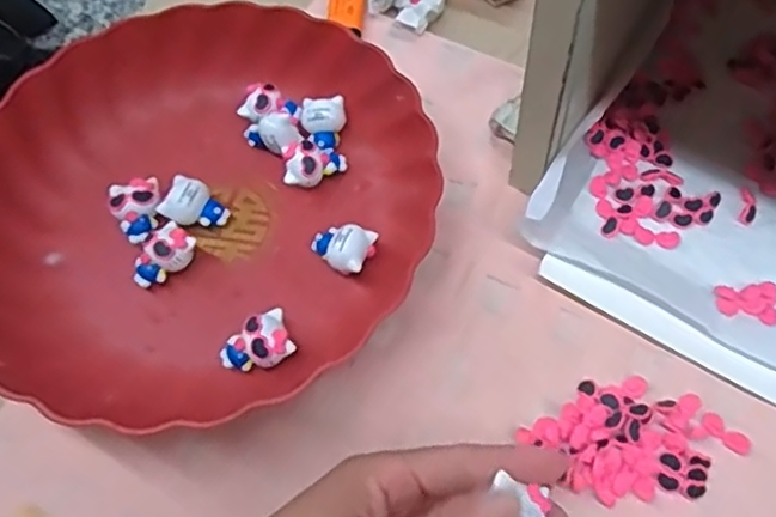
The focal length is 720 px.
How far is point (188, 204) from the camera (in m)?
0.386
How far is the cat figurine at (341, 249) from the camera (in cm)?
38.7
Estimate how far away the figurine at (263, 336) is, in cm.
35.7
